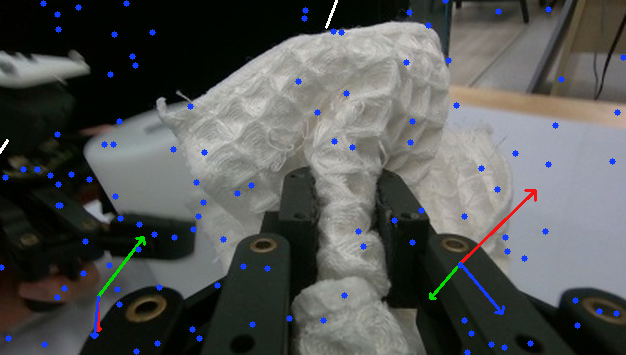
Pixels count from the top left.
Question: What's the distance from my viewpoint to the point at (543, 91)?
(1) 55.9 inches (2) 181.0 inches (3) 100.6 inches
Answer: (1) 55.9 inches

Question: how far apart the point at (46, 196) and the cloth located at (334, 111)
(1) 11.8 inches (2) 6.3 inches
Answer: (2) 6.3 inches

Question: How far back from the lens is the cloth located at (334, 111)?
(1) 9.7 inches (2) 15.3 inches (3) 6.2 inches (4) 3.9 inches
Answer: (4) 3.9 inches

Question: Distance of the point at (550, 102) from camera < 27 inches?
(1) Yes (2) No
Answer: (1) Yes

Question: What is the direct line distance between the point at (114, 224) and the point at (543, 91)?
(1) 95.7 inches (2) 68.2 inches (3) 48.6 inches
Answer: (2) 68.2 inches

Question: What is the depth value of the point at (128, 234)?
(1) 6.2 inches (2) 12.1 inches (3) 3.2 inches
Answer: (1) 6.2 inches

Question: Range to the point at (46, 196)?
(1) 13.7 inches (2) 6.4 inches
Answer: (2) 6.4 inches

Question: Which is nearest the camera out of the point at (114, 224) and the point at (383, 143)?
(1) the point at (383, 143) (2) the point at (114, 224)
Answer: (1) the point at (383, 143)

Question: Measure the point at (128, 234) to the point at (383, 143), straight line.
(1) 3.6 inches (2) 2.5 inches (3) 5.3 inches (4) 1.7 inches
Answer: (3) 5.3 inches

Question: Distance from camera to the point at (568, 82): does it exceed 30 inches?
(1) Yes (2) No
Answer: (1) Yes

